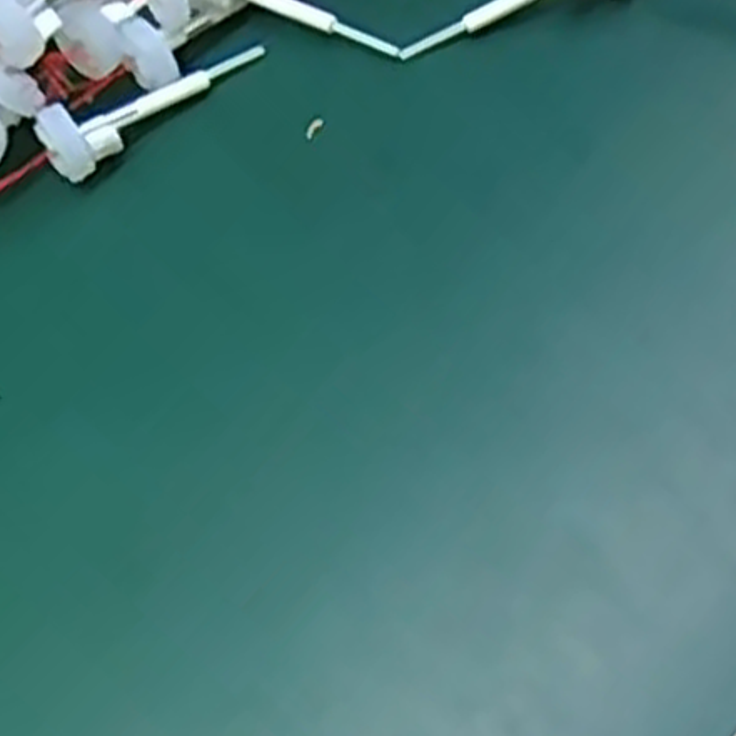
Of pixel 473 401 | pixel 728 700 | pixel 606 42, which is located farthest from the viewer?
pixel 606 42

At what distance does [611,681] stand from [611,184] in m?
0.127

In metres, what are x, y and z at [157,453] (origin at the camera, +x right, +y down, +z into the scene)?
(-0.051, 0.021, 0.303)

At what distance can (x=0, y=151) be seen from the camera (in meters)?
0.328

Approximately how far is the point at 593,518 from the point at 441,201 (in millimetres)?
95

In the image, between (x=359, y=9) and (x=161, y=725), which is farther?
(x=359, y=9)

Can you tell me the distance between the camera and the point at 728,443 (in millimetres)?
277

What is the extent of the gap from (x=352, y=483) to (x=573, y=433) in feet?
0.174

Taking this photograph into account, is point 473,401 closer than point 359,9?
Yes

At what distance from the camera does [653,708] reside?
25.5 centimetres

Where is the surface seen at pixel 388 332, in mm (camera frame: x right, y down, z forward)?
(5, -9, 302)

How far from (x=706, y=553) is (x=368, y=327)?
0.320 feet

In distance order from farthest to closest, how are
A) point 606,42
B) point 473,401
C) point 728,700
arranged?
point 606,42, point 473,401, point 728,700

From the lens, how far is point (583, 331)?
0.297 metres

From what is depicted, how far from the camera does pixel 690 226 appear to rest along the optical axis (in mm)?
306

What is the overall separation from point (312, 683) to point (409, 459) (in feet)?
0.179

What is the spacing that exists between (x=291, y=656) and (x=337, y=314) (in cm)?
8.4

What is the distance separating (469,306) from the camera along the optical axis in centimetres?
30.2

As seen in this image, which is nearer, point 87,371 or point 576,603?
point 576,603

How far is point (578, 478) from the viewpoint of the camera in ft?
0.911

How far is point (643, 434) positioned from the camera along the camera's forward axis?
0.281m

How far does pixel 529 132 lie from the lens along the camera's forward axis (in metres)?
0.324

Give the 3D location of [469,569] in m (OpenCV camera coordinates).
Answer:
(0.023, 0.045, 0.275)
